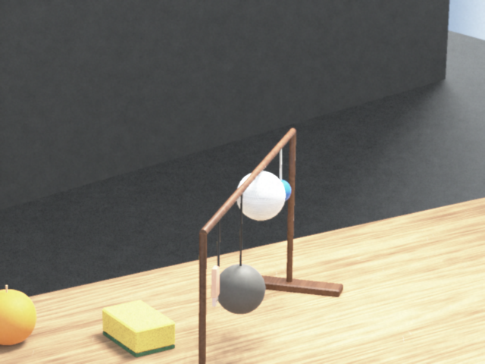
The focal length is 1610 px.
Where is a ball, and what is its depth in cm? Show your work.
Position in the image: (241, 289)
Edge pixels: (241, 266), (241, 314)
Size in pixels = 314 − 266 = 48 px
Real size ≈ 6.3 cm
Depth = focal length × real size ÷ size in pixels = 1610 × 6.3 ÷ 48 = 211.3 cm
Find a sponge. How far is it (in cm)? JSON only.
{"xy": [138, 328], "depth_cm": 216.6}
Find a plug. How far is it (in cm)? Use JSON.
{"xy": [215, 284], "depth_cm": 199.1}
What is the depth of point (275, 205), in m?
2.170
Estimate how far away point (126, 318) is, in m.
2.202
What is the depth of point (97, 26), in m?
5.490
